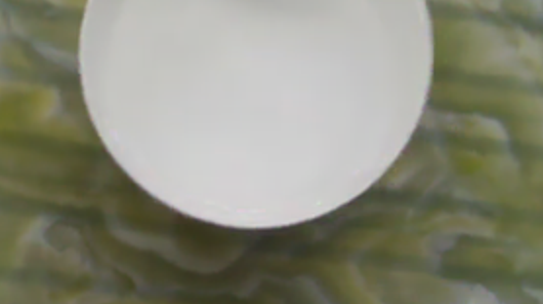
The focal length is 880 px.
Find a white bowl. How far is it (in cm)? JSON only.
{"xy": [256, 30], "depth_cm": 51.9}
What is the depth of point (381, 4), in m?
0.490
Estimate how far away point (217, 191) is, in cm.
49.8
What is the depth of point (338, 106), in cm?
51.1
